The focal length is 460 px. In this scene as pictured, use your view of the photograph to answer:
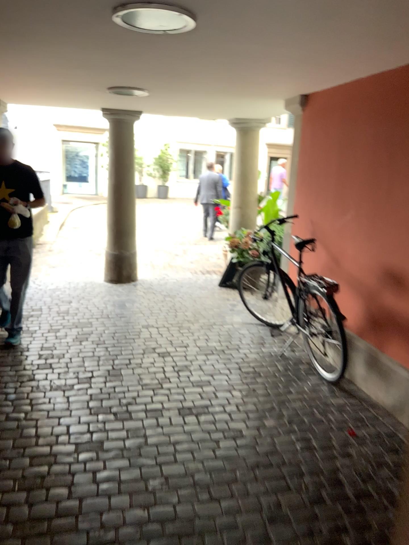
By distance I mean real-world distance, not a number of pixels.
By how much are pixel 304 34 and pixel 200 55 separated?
0.68 metres

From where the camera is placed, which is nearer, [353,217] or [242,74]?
[242,74]

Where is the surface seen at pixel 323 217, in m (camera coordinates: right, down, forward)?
(1.01, -0.41, 3.84)

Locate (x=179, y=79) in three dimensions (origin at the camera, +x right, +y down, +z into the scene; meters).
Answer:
(-0.18, -1.40, 3.40)

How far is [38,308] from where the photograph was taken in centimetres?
463

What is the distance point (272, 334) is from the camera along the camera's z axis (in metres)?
4.31

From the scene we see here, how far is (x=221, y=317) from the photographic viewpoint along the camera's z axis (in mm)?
4688

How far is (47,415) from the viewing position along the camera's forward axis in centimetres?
270

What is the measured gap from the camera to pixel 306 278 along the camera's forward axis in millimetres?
3586

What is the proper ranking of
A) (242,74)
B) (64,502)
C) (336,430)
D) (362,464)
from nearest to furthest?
(64,502) → (362,464) → (336,430) → (242,74)

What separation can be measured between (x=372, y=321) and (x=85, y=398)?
6.50 ft

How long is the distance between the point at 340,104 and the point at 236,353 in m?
2.15

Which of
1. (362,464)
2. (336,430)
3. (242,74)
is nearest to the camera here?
(362,464)

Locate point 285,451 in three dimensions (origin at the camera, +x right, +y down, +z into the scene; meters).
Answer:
(0.44, 0.99, 2.45)

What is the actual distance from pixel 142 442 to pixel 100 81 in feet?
9.37

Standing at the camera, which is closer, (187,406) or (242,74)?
(187,406)

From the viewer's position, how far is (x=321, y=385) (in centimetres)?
327

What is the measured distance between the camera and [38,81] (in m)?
3.87

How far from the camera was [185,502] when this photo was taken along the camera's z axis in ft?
6.63

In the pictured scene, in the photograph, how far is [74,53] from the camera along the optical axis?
2.76m

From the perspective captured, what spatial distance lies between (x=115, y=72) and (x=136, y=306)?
2.45 m

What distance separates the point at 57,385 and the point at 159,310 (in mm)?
1858

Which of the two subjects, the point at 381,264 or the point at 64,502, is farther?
the point at 381,264
